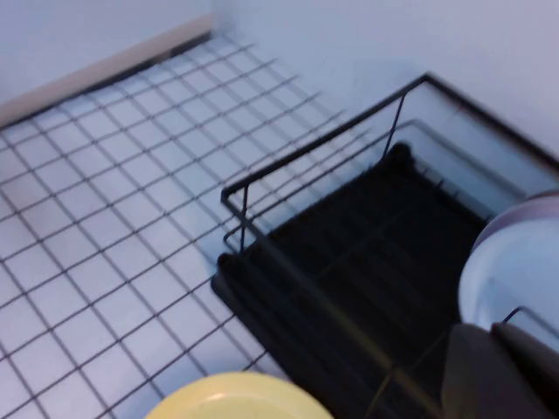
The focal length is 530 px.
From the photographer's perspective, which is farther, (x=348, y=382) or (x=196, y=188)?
(x=196, y=188)

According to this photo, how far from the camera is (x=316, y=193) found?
24.47 inches

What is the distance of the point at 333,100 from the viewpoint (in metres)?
0.726

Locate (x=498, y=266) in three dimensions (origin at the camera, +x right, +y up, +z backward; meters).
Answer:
(0.195, -0.044, -0.460)

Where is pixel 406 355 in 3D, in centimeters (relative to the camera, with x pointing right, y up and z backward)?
(12.6, -13.2, -49.7)

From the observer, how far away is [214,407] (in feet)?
1.404

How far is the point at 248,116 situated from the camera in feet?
2.273

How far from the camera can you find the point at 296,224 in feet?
1.915

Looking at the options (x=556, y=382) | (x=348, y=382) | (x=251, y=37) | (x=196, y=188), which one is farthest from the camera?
(x=251, y=37)

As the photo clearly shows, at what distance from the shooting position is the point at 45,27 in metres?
0.623

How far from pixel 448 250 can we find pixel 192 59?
43.8 centimetres

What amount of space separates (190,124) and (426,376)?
406 mm

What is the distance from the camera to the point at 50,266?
52.3 cm

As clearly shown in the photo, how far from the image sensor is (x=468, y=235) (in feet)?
1.963

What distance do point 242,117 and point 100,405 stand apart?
0.393 meters

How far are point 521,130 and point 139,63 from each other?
50.5cm

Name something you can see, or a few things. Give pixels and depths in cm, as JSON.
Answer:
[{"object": "rack", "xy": [349, 253], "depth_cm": 56.6}]

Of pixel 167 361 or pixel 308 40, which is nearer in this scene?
pixel 167 361
